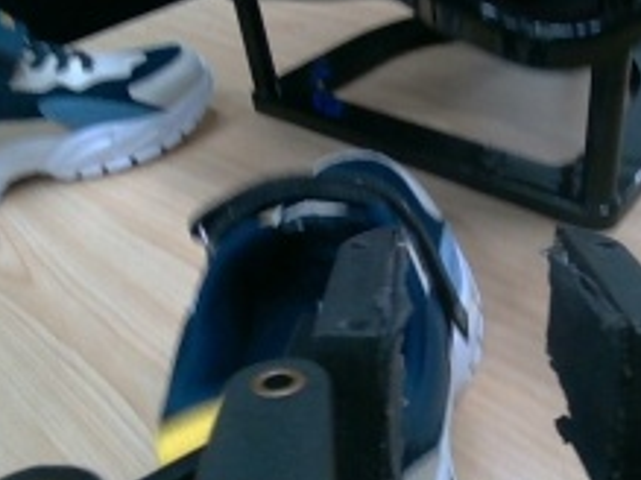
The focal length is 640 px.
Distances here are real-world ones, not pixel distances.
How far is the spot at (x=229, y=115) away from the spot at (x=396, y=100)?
11.7 centimeters.

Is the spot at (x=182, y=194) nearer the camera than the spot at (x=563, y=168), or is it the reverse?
The spot at (x=563, y=168).

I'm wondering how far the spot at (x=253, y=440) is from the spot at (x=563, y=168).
29.4 centimeters.

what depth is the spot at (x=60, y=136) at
40.6 centimeters.

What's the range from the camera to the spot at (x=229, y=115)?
45.8 centimeters.

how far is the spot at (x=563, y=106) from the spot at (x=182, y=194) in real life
24.1 centimeters.

